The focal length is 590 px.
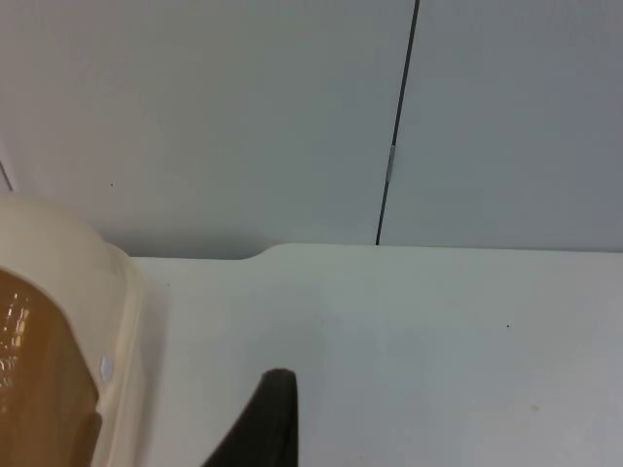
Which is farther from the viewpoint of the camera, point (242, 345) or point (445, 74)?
point (242, 345)

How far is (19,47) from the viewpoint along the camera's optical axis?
1.689 feet

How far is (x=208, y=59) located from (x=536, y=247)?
17.00 inches

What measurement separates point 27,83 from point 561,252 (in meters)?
0.595

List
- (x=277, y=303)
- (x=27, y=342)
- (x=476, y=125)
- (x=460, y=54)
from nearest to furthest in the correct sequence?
(x=27, y=342) < (x=460, y=54) < (x=476, y=125) < (x=277, y=303)

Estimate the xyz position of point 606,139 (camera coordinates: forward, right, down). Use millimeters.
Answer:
(581, 288, -108)

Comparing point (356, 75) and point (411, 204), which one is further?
point (411, 204)

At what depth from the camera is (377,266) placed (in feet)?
2.233

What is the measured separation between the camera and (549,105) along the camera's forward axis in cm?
55.2

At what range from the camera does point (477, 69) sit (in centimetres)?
52.3

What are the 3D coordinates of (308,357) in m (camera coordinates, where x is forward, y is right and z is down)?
(0.588, -0.002, 0.107)

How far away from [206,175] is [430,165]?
0.233m

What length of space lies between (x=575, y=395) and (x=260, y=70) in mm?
421

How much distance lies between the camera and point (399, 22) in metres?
0.490

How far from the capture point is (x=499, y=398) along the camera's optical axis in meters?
0.563

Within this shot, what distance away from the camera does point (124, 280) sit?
1.520ft

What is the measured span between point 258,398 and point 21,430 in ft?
0.967

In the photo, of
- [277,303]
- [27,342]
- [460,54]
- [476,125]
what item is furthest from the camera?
[277,303]

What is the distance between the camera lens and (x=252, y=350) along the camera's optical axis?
0.592 m

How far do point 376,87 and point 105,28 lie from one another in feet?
0.776

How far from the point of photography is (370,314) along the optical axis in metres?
0.630

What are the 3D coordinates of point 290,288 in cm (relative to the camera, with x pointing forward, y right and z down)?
(65.3, -2.2, 4.2)
